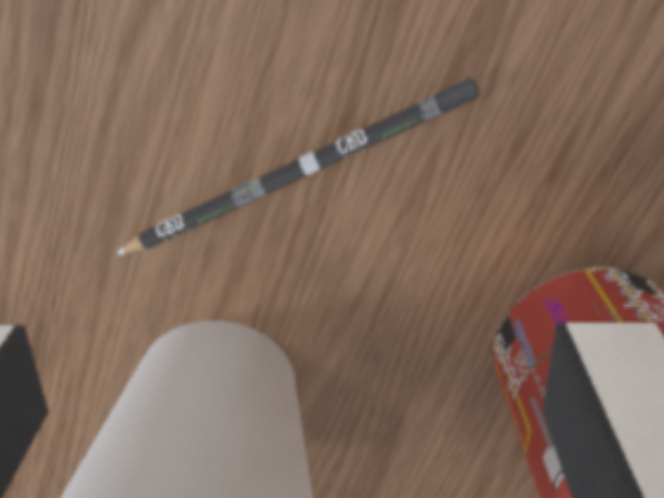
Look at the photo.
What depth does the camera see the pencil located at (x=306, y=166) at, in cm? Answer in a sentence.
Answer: It's 24 centimeters away.
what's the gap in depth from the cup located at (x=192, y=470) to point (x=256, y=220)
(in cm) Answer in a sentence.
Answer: Point (x=256, y=220) is farther by 6 centimeters.
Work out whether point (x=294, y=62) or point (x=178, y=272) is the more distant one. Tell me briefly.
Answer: point (x=178, y=272)
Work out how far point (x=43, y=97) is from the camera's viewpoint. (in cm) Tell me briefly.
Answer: Looks like 23 centimeters.
